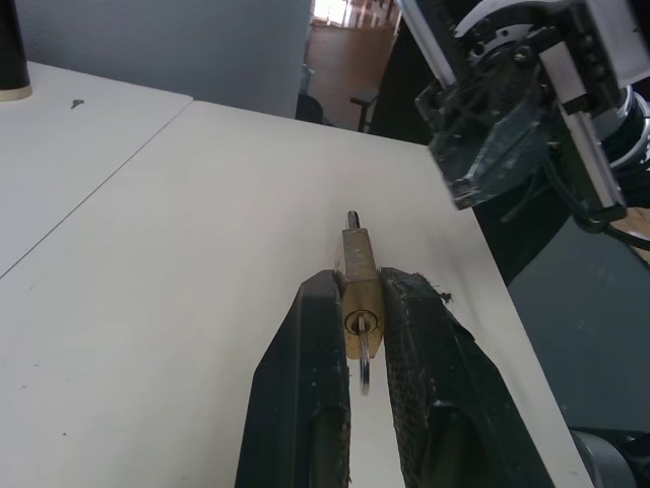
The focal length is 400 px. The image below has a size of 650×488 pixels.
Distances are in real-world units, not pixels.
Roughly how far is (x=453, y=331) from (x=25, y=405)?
0.757ft

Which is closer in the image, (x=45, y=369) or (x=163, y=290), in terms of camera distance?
(x=45, y=369)

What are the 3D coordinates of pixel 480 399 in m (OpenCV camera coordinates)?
(0.024, 0.023, 0.061)

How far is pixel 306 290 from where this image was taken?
87mm

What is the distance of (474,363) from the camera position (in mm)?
66

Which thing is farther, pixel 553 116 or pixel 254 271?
pixel 254 271

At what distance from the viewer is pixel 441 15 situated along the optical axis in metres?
0.135

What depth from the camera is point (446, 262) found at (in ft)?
1.234

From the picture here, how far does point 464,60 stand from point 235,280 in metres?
0.225

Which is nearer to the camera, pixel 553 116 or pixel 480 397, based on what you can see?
pixel 480 397

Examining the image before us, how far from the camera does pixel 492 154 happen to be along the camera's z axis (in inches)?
5.20

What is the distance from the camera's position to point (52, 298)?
261 millimetres

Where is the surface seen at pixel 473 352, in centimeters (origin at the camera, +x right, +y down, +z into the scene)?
(2.5, 1.8, 6.8)

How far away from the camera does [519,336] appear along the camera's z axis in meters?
0.315

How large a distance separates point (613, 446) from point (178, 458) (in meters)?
0.343

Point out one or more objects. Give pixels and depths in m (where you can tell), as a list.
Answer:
- shackle (352,218)
- key (364,374): 0.094 m
- brass padlock (359,275): 0.095 m

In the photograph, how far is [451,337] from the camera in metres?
0.070

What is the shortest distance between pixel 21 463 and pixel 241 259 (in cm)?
18.3
